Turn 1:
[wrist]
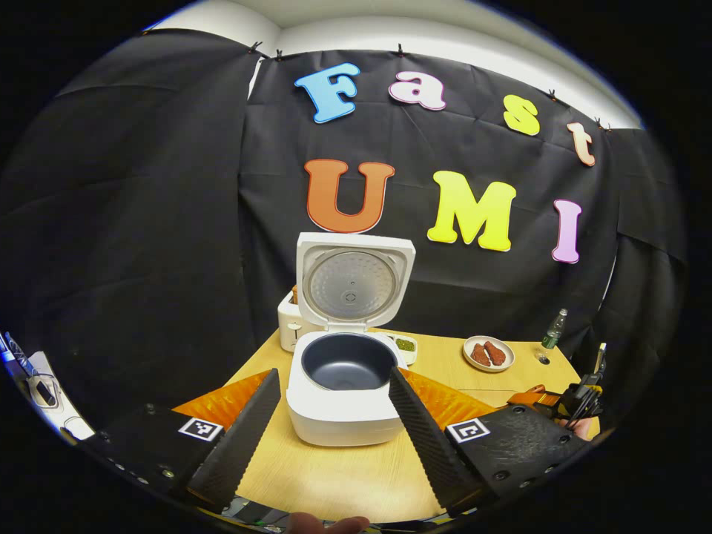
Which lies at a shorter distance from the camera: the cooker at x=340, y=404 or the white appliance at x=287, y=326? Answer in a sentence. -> Out of the cooker at x=340, y=404 and the white appliance at x=287, y=326, closest to the camera is the cooker.
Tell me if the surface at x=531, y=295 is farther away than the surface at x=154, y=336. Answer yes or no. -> Yes
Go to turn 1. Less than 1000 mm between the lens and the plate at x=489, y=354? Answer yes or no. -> Yes
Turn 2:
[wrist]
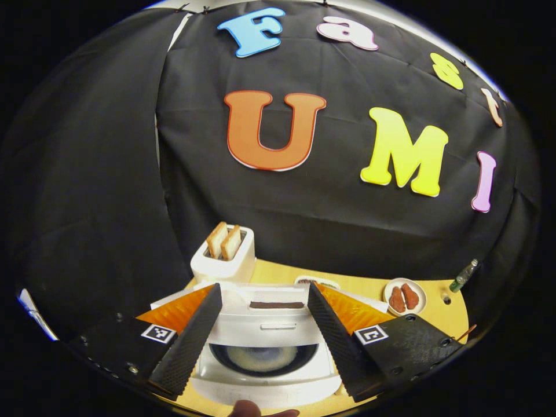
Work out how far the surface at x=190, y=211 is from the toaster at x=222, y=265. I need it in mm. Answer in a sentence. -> As the crow flies, the surface at x=190, y=211 to the toaster at x=222, y=265 is 372 mm.
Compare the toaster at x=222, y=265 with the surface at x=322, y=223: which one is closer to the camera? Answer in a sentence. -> Comparing the toaster at x=222, y=265 and the surface at x=322, y=223, the smaller distance from the camera belongs to the toaster at x=222, y=265.
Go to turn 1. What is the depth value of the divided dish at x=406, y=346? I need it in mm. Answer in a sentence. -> Seen from the camera, the divided dish at x=406, y=346 lies at a depth of 685 mm.
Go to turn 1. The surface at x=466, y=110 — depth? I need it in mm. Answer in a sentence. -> Along the camera's viewing axis, the surface at x=466, y=110 is 617 mm out.
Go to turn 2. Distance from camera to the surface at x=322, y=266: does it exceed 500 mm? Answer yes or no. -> Yes
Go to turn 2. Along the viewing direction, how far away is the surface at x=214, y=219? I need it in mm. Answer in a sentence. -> The surface at x=214, y=219 is at a depth of 652 mm.
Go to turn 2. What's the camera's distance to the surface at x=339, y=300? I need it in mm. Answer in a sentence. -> The z-distance from the camera to the surface at x=339, y=300 is 115 mm.
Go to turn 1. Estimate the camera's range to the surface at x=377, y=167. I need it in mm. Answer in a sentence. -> The estimated depth of the surface at x=377, y=167 from the camera is 737 mm.
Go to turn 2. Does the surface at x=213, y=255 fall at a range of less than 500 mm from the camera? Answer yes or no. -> Yes
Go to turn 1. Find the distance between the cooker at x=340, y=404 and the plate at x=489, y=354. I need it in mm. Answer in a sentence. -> The distance from the cooker at x=340, y=404 to the plate at x=489, y=354 is 571 mm.
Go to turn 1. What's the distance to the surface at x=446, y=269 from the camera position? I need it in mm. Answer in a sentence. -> The camera is separated from the surface at x=446, y=269 by 798 mm.
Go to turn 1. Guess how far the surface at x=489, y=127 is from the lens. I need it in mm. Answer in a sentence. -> From the lens, the surface at x=489, y=127 is about 626 mm away.
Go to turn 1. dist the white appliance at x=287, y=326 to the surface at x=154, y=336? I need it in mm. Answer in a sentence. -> The white appliance at x=287, y=326 and the surface at x=154, y=336 are 449 mm apart.
